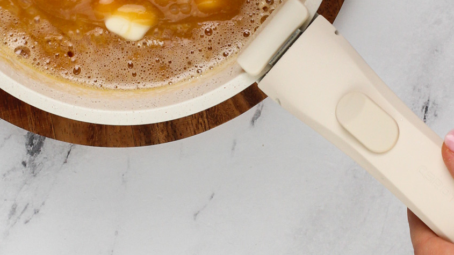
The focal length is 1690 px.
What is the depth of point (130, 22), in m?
0.81
